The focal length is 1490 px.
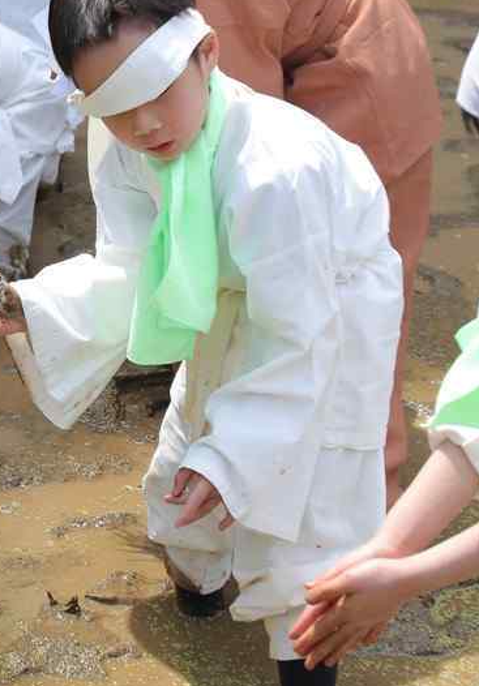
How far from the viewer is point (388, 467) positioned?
3.13m

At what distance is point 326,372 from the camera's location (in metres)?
2.28

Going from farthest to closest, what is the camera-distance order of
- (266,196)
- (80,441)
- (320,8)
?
1. (80,441)
2. (320,8)
3. (266,196)

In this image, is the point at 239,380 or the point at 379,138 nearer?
the point at 239,380

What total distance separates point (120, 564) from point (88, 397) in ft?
1.68

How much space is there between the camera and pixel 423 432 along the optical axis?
11.4 ft

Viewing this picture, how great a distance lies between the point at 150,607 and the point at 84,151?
225 centimetres

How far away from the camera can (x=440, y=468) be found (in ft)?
6.42

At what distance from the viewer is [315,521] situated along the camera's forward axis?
7.71 ft

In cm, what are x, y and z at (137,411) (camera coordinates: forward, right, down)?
(350, -24, 16)

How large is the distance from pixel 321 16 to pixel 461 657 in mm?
1219

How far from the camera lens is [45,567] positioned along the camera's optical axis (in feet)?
9.56

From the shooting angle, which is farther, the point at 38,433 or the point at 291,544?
the point at 38,433

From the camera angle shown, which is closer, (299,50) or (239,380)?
(239,380)

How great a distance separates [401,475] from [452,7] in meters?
3.24

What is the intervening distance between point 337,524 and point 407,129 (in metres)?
0.92

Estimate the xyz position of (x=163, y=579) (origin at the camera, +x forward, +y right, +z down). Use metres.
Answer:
(2.92, -0.15, 0.46)

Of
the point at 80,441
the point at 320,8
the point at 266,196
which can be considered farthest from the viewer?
the point at 80,441

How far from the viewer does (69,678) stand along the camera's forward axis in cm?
265

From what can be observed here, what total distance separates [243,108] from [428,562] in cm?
81

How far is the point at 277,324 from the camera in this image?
2.23 metres

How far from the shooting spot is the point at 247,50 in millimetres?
2694

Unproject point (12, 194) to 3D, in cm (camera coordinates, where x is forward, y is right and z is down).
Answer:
(379, -58, -38)
